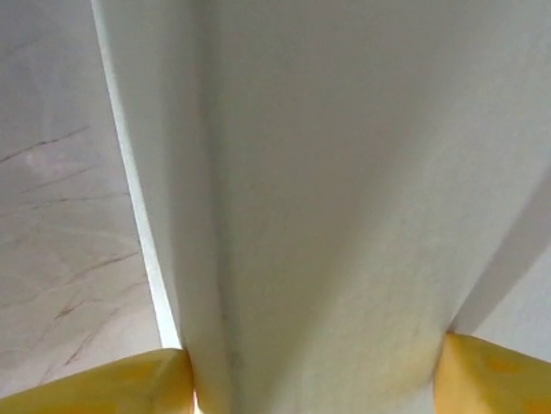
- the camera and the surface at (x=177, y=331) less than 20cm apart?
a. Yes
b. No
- a
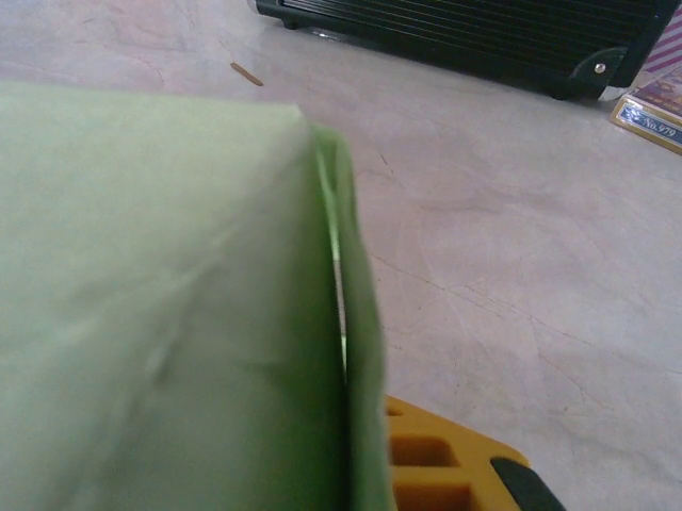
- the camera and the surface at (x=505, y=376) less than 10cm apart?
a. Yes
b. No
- b
